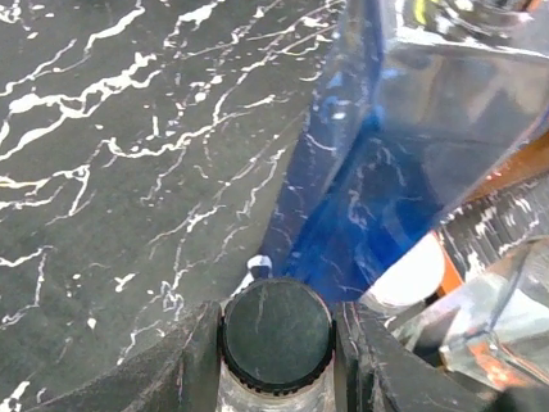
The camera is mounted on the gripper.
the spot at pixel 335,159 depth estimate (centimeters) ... 20.4
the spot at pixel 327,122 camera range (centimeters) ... 21.7
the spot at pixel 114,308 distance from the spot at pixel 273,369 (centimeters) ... 27.9
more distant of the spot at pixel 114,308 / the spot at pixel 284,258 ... spot at pixel 114,308
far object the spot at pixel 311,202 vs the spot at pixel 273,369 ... spot at pixel 311,202
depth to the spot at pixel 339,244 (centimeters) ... 26.1
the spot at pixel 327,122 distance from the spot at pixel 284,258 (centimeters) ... 11.1
